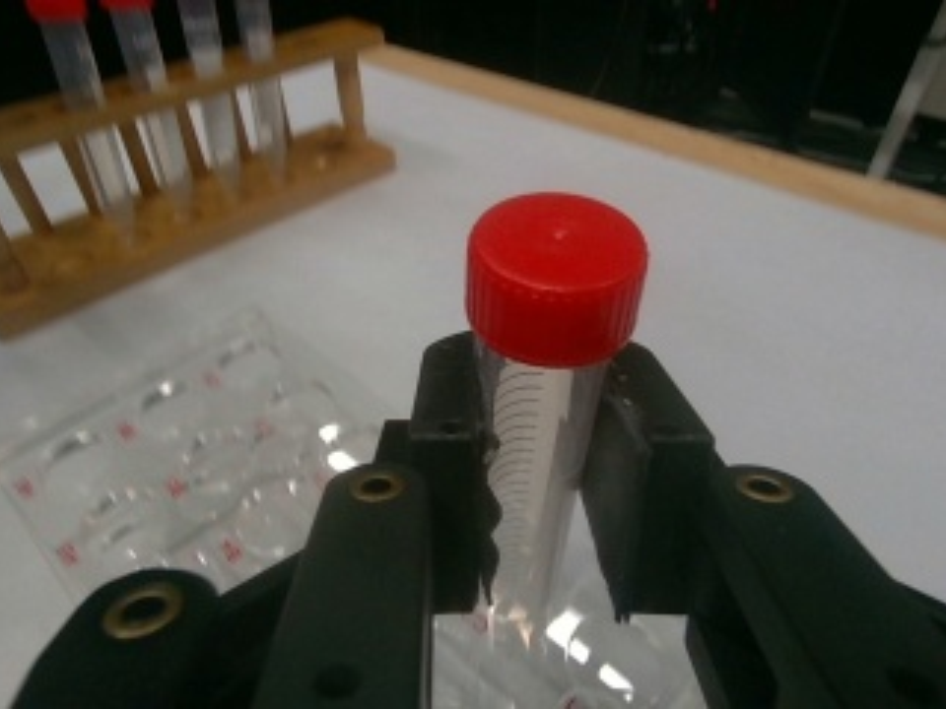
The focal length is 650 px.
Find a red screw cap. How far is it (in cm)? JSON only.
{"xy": [560, 249], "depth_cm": 6.0}
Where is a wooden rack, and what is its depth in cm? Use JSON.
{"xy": [33, 273], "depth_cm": 31.3}
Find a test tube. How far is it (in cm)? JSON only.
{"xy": [90, 93], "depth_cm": 28.5}
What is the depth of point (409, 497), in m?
0.069
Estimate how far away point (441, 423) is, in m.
0.076
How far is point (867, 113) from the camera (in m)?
1.901
